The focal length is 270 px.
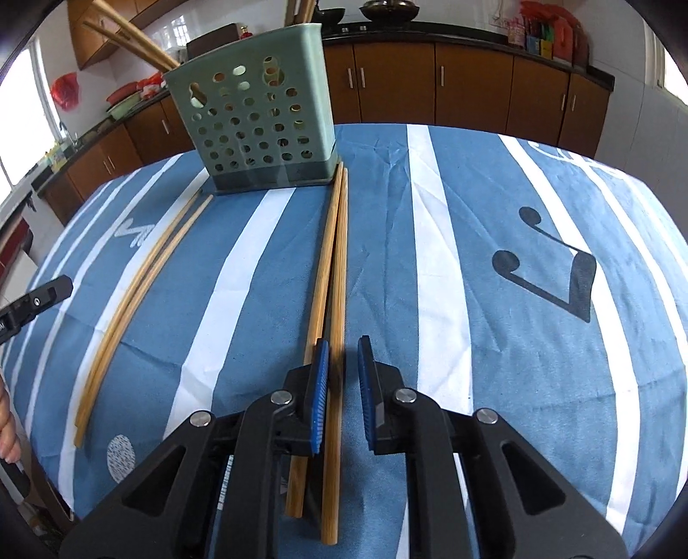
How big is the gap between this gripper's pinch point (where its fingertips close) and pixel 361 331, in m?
0.014

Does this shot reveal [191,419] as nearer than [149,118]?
Yes

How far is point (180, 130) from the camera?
1167 mm

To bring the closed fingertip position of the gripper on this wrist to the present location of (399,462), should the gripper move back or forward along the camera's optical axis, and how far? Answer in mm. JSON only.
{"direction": "back", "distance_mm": 36}

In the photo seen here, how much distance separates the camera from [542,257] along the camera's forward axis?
14.8 centimetres

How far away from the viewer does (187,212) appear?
231 mm

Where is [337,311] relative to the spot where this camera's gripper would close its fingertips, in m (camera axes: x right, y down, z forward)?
(-0.004, -0.020, 0.009)

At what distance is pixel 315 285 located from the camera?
154 millimetres

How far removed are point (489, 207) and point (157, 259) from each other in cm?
28.4

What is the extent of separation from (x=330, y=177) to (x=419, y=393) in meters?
0.194

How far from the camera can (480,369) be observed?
113 mm

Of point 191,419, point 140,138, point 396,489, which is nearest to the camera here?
point 191,419

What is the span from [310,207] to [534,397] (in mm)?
198

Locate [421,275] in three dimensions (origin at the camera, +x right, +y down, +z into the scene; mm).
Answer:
(45, -2, 151)

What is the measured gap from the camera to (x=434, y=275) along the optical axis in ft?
0.492

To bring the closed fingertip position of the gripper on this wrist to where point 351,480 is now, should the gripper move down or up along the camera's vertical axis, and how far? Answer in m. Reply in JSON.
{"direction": "down", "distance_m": 0.050}

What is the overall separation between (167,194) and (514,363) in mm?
382

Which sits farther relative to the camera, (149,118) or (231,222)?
(149,118)

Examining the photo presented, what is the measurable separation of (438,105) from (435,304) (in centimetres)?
130.6

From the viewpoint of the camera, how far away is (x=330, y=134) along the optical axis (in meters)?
0.206

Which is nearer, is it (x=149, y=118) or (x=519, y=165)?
(x=519, y=165)

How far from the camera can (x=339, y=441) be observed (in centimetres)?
10.0

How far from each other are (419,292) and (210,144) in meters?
0.212

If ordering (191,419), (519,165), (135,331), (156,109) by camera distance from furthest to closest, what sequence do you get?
(156,109), (519,165), (135,331), (191,419)

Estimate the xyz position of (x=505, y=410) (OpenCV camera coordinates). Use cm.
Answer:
(7.7, 6.2, 9.8)

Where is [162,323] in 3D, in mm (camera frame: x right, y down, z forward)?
(-125, 30, 151)

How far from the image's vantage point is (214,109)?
16.4 centimetres
